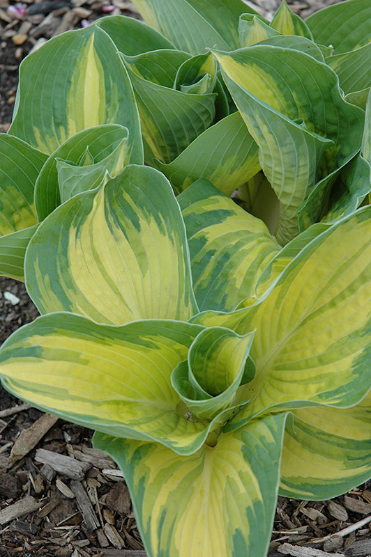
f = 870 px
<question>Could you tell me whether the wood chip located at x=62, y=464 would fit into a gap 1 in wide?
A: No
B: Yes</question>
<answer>B</answer>
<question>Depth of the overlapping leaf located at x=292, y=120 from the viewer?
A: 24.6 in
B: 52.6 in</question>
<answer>A</answer>
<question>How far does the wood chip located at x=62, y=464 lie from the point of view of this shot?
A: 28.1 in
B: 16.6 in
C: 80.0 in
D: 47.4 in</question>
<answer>A</answer>
